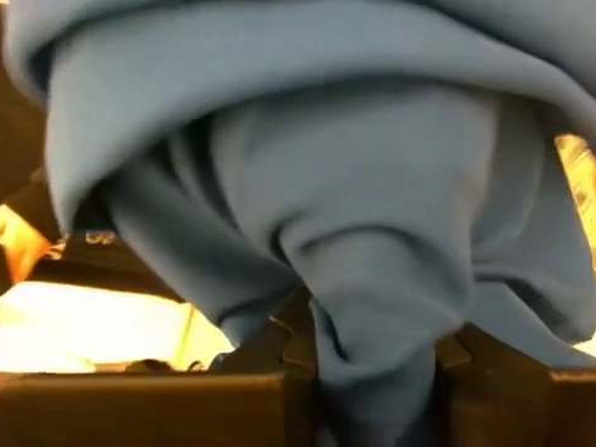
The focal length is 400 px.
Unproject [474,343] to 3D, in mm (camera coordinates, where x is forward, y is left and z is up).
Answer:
(64, -29, -19)

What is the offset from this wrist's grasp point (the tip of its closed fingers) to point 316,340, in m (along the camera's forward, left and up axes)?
(-0.041, 0.014, -0.001)

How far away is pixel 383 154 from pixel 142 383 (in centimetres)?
6.0

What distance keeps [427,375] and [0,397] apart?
5.5 centimetres

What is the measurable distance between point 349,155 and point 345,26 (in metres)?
0.03

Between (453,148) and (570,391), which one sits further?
(453,148)

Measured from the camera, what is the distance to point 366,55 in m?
0.08

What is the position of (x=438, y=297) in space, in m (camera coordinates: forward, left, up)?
(0.074, -0.026, -0.014)

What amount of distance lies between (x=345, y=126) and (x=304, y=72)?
1.3 centimetres

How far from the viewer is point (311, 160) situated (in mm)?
82

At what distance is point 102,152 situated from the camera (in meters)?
0.09

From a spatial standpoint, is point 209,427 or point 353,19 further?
point 353,19

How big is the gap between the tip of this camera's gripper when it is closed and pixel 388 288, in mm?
37

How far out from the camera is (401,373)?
0.07m

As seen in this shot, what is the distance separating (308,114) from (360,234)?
2.7 centimetres

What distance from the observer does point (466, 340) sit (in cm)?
6.5

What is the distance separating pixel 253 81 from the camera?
8.0cm

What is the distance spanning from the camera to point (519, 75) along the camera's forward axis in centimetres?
8.3

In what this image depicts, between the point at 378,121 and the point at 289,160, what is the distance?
0.064 feet

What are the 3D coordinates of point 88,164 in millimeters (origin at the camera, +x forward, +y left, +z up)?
(85, 43, 12)

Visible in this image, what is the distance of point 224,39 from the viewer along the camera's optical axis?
82 mm

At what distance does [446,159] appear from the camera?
0.08 metres

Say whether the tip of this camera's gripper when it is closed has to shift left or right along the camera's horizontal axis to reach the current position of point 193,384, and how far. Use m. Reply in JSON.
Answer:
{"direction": "left", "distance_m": 0.026}

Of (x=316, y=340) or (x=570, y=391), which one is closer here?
(x=570, y=391)
